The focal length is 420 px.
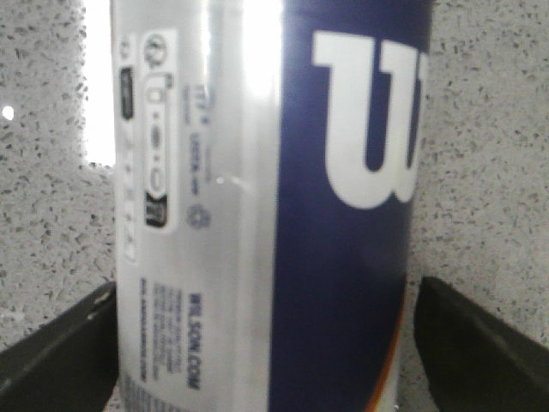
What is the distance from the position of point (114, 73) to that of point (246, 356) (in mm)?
57

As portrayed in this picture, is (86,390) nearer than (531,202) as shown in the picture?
Yes

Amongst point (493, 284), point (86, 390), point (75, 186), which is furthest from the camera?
point (493, 284)

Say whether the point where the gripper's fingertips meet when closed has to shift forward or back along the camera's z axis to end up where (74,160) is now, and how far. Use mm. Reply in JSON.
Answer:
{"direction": "forward", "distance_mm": 18}

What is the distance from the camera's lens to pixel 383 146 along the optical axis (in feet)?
0.245

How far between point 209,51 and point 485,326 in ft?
0.248

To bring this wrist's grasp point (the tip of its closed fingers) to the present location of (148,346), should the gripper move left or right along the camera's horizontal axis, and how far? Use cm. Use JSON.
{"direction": "left", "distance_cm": 2.5}

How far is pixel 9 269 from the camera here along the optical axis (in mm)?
140

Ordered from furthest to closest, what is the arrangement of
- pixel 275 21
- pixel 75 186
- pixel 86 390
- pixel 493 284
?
pixel 493 284 > pixel 75 186 > pixel 86 390 > pixel 275 21

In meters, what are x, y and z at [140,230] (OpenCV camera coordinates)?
(-0.025, 0.006, 0.078)

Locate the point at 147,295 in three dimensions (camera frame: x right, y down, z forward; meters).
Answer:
(-0.024, 0.018, 0.078)

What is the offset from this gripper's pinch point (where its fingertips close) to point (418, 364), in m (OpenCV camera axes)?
(0.053, 0.032, 0.045)

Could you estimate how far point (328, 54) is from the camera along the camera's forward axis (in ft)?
0.221

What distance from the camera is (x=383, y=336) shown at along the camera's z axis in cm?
8.5

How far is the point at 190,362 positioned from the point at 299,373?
2.0cm

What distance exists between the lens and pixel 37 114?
133 mm

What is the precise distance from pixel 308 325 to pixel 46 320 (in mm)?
111

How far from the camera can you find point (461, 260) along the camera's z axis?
15.8cm

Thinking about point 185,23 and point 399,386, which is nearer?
point 185,23

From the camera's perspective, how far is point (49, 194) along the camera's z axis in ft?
0.449

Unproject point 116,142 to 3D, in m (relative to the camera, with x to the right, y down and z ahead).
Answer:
(-0.032, -0.011, 0.082)

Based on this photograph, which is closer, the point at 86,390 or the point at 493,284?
the point at 86,390

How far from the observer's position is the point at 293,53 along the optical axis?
6.6 cm

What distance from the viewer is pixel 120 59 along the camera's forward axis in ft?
0.250

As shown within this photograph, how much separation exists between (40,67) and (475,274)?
166 mm

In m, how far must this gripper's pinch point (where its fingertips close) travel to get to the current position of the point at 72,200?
0.077
